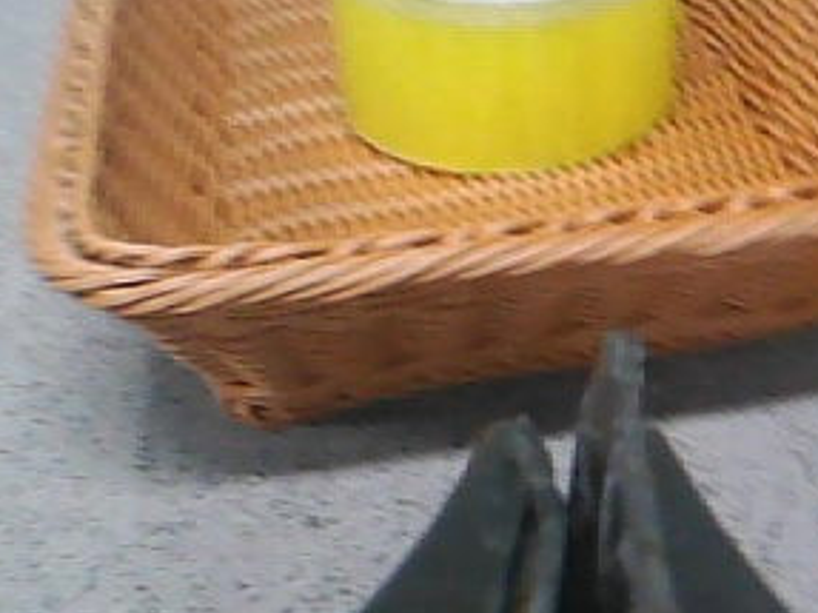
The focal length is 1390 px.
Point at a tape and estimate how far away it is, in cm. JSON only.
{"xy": [503, 27], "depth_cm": 39.3}
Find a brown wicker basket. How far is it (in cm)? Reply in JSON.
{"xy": [531, 258], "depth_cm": 30.0}
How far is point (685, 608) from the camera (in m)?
0.083
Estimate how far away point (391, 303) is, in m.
0.305
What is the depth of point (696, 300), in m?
0.336
